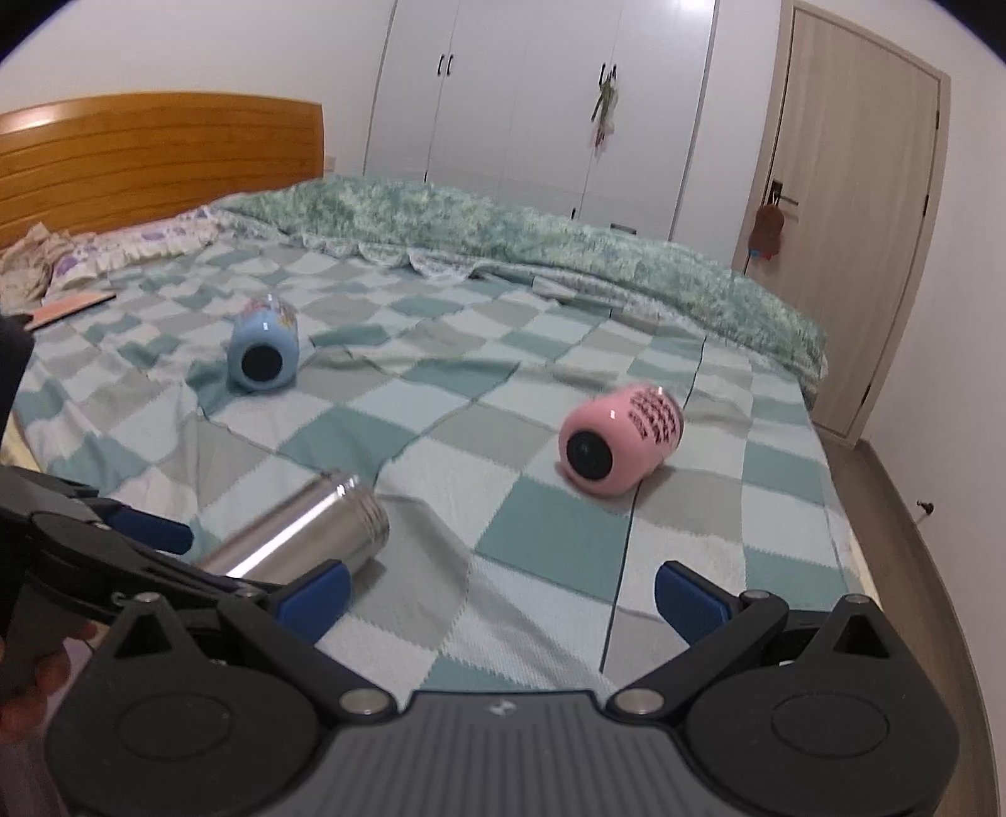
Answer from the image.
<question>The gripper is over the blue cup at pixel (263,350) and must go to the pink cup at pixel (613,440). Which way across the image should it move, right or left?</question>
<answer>right</answer>
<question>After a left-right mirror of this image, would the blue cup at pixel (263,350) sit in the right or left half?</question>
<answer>right</answer>
